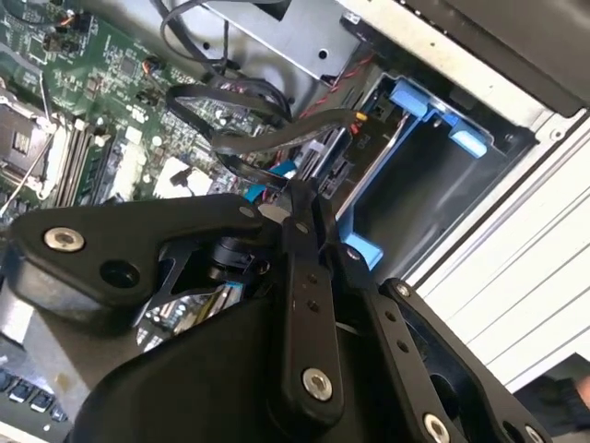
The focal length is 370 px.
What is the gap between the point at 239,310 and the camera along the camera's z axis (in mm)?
84

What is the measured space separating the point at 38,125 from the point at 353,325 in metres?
0.365

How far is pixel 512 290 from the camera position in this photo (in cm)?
36.6

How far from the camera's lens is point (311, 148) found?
230 millimetres

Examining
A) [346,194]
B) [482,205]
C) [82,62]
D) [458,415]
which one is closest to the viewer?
[458,415]

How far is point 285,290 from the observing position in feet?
0.286

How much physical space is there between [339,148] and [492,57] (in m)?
0.073

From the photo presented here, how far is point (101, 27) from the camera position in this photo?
29.2cm

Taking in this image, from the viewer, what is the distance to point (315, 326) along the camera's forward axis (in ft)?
0.260

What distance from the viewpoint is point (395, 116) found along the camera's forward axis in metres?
0.167

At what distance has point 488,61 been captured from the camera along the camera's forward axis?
0.134 metres

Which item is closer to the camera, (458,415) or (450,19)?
(458,415)

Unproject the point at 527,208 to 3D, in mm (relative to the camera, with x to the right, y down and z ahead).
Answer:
(212, -11, 327)

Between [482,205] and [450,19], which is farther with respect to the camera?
[482,205]

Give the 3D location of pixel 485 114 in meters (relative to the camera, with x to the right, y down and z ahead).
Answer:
(0.081, -0.045, 0.154)

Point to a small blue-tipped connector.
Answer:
(253, 192)

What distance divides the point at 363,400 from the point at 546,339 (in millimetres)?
413

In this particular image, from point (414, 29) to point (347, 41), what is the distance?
0.075m
